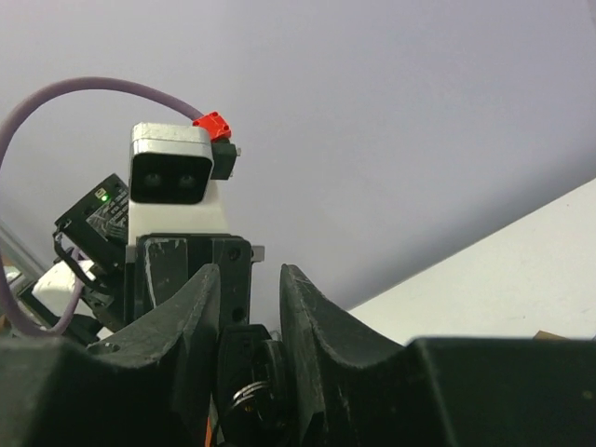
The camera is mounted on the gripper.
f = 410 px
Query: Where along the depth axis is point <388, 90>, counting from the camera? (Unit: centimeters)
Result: 68.9 cm or so.
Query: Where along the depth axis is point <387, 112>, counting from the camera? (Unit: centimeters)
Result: 70.4 cm or so.
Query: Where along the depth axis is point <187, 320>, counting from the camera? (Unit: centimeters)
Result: 8.8 cm or so.
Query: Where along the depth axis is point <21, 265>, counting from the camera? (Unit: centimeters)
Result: 69.6 cm or so.
